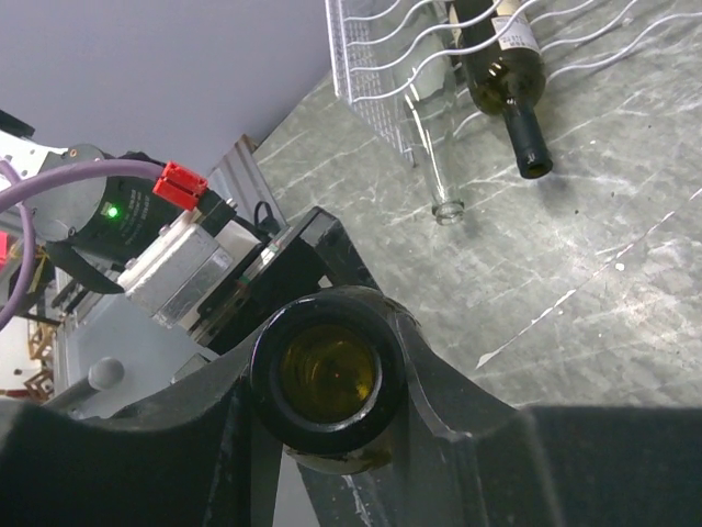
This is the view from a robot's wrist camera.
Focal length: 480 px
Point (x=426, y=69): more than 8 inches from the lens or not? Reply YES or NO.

YES

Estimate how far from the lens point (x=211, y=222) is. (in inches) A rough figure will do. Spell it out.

eight inches

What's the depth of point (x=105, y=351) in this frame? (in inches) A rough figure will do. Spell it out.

thirty-three inches

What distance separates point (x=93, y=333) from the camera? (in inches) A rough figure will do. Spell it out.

thirty-five inches

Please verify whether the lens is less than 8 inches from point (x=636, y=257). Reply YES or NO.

NO

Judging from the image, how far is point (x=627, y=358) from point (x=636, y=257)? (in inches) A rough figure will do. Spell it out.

three inches

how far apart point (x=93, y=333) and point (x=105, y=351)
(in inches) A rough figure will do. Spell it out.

three inches

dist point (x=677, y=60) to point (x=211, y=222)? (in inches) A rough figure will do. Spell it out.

eighteen inches

